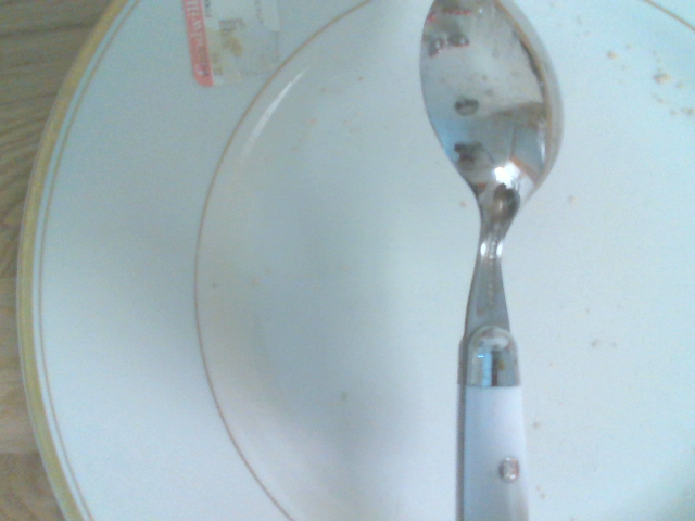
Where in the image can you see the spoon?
(496, 272)

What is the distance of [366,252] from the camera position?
0.192 metres

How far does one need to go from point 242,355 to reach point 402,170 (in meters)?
0.070

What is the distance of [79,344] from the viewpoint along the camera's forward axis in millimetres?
171

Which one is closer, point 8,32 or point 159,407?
point 159,407

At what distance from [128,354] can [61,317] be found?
2.0 cm

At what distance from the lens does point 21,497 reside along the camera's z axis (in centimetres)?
19.3

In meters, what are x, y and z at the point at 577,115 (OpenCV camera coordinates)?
(0.065, -0.040, 0.190)

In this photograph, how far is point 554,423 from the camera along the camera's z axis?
0.615 feet

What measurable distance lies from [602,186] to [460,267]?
1.83 inches

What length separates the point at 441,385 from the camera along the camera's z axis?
18.9 centimetres

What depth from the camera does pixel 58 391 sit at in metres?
0.168

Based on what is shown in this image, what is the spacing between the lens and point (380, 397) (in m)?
0.189

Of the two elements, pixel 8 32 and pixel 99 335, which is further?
pixel 8 32

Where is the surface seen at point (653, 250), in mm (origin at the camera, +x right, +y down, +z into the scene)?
(87, -1, 189)

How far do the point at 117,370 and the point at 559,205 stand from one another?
0.425ft

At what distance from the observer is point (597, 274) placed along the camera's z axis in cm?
18.9
